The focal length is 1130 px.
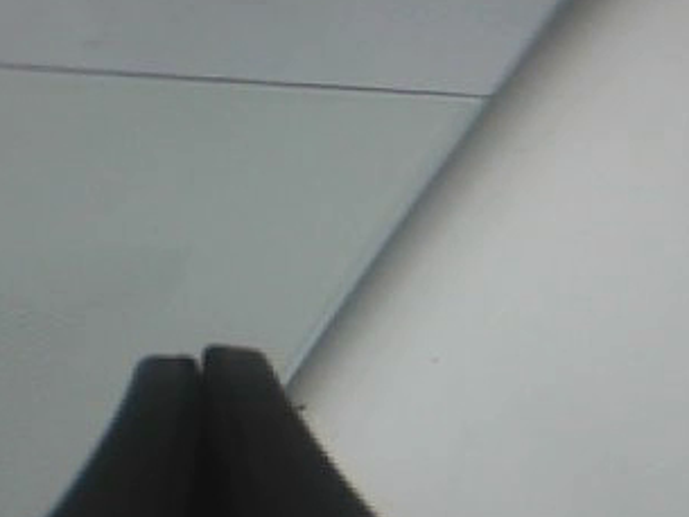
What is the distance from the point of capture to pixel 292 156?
0.205 metres

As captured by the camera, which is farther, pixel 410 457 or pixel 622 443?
pixel 410 457

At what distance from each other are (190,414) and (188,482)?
11mm

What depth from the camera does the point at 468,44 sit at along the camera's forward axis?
20.0cm

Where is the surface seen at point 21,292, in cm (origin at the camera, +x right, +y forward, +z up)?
(-6.0, 20.5, -0.7)

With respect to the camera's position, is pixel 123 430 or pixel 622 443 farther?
pixel 622 443

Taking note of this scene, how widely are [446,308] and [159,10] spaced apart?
10.8 cm

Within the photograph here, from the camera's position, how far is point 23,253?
197 mm

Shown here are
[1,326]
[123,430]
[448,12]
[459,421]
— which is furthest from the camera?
[459,421]

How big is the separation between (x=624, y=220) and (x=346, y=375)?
0.089 m

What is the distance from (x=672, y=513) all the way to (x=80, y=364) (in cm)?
11.3

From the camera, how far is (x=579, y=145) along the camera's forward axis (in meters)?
0.219

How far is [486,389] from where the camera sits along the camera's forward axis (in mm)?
238

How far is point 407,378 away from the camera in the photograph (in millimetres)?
258

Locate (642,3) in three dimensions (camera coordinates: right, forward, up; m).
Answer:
(0.053, 0.208, 0.046)

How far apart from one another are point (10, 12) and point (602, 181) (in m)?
0.114

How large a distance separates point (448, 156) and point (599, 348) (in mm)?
46

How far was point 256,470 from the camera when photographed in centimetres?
9.3

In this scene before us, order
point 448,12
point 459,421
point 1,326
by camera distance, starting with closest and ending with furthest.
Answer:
point 448,12 → point 1,326 → point 459,421

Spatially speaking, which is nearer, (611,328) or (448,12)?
(448,12)

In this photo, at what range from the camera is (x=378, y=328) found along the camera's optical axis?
26.6 centimetres

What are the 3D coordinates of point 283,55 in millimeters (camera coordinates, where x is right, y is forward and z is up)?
(-10, 183, 33)

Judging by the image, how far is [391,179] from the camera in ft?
0.731
